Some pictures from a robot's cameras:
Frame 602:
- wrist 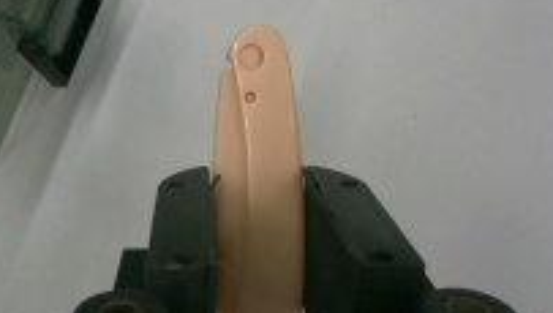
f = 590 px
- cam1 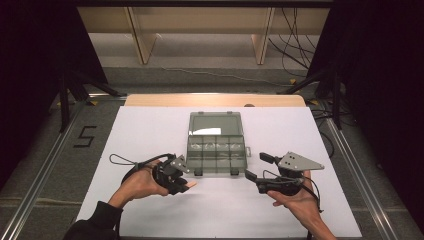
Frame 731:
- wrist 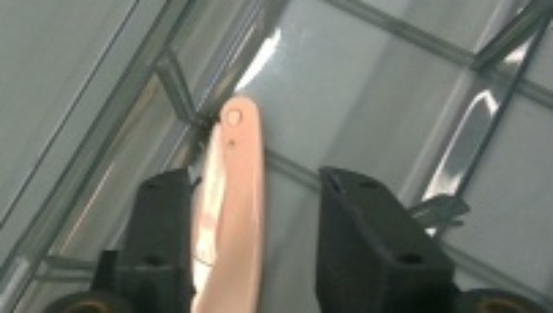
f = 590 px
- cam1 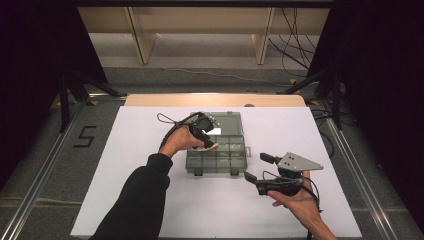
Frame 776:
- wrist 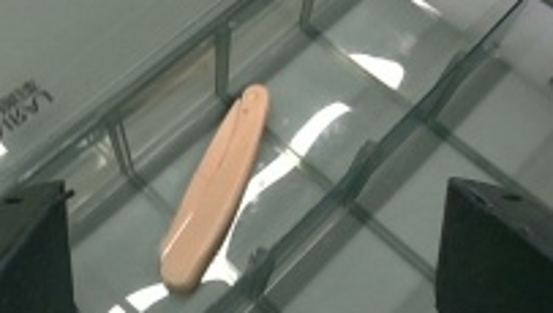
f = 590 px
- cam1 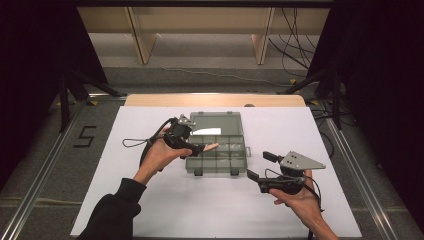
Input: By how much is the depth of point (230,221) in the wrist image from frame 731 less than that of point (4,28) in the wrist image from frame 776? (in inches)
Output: 3.5 inches
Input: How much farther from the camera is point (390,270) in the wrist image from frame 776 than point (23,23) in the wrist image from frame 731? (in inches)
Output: 1.7 inches
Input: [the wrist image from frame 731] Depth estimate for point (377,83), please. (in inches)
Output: 6.4 inches
